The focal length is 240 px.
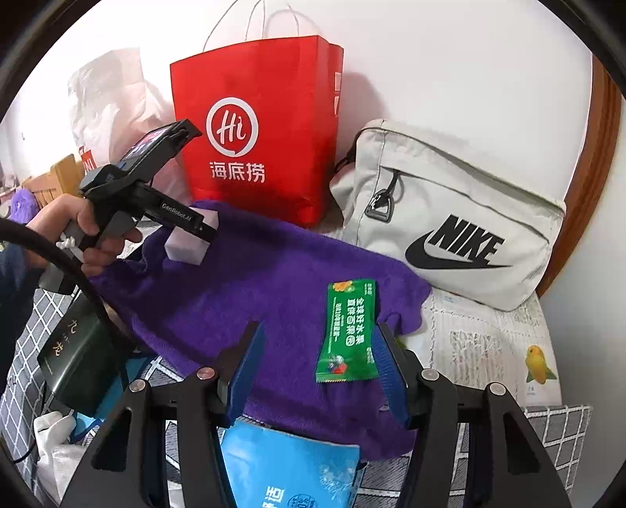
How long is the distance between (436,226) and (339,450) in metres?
0.237

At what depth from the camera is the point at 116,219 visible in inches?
6.57

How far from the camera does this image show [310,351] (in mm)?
216

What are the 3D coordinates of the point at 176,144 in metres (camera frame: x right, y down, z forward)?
(-0.143, -0.123, 0.192)

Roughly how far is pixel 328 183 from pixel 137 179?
26.3cm

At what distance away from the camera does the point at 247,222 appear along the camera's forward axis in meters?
0.325

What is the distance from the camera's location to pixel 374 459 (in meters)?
0.145

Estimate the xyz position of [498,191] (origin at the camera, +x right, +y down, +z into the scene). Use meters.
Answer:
(0.219, -0.090, 0.222)

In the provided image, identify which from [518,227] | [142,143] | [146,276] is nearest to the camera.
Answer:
[142,143]

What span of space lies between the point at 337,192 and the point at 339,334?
0.626 ft

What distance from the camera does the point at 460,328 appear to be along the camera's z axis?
24.8 cm

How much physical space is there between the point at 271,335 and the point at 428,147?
26.9 cm

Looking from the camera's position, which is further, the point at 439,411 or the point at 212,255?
the point at 212,255

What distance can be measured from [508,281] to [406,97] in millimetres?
306

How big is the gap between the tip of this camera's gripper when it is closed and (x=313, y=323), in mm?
114

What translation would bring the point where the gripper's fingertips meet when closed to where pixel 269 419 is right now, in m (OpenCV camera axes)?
(-0.035, 0.073, 0.015)

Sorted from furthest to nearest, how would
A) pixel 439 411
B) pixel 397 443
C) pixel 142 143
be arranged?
1. pixel 142 143
2. pixel 397 443
3. pixel 439 411

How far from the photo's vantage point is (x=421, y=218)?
0.822 ft

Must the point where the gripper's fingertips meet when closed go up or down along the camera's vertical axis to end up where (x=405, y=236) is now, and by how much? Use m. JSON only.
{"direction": "up", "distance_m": 0.071}

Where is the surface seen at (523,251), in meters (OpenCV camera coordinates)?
(0.261, -0.019, 0.222)

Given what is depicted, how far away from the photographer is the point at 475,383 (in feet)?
0.639

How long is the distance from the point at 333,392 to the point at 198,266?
0.227m

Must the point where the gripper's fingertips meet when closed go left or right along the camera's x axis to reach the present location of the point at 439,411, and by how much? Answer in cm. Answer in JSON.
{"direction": "right", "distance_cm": 3.6}

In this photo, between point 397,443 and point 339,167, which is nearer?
point 397,443

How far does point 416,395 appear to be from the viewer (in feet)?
0.222

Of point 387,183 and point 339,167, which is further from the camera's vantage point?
point 339,167

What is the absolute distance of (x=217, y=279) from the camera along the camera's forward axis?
0.911 ft
